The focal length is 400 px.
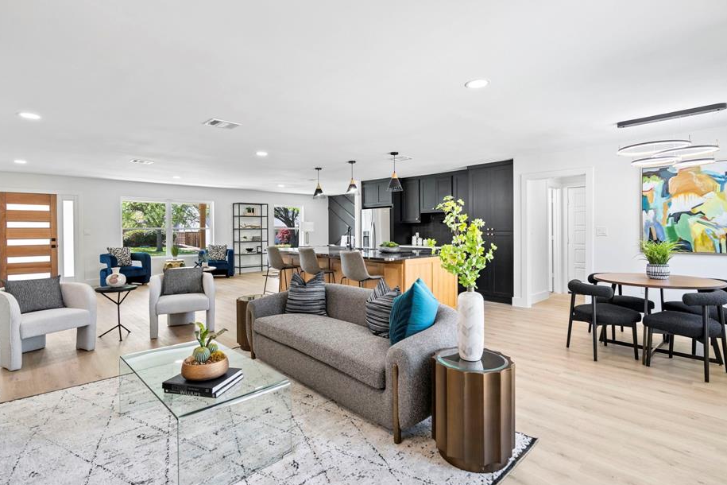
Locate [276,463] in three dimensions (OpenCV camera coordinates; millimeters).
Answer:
(-470, 1190, 2176)

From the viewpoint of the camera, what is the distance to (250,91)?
323 centimetres

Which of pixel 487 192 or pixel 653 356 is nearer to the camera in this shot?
pixel 653 356

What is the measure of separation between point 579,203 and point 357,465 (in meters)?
6.94

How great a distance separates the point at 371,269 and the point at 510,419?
350 cm

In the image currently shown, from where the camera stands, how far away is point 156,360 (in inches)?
106

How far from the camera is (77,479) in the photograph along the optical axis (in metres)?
2.04

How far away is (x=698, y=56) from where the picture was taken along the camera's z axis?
2582 millimetres

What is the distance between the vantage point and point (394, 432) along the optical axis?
91.6 inches

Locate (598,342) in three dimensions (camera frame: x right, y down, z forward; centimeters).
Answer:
(256, 108, 435)

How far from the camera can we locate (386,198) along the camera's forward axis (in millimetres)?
8890

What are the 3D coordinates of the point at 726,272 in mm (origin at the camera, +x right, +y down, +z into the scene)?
(4114, 334, 4508)

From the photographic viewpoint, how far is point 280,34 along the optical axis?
7.50 ft

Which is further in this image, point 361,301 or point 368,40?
point 361,301

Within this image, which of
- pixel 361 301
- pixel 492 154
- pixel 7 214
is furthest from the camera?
pixel 7 214

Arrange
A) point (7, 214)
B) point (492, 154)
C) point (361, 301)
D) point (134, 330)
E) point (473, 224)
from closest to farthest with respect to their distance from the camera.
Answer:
point (473, 224)
point (361, 301)
point (134, 330)
point (492, 154)
point (7, 214)

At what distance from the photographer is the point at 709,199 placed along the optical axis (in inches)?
179

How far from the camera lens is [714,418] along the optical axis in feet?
8.67

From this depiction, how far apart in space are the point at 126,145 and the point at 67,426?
3.86m

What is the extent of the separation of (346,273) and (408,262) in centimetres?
83

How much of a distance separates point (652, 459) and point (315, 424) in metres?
1.91

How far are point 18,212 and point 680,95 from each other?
1059 cm

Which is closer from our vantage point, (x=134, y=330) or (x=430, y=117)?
(x=430, y=117)
